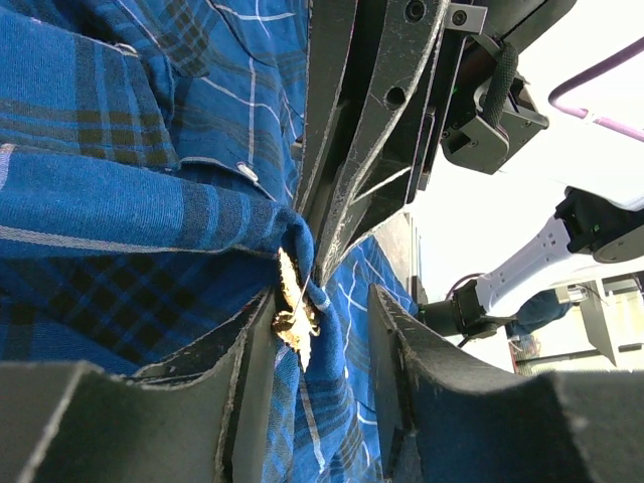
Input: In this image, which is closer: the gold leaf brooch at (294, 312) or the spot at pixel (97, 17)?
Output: The gold leaf brooch at (294, 312)
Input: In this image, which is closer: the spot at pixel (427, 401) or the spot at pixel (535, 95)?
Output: The spot at pixel (427, 401)
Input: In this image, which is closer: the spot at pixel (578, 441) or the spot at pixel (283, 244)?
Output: The spot at pixel (578, 441)
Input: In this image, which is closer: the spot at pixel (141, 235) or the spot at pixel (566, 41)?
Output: The spot at pixel (141, 235)
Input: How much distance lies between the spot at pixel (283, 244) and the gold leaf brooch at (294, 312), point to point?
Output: 2.6 centimetres
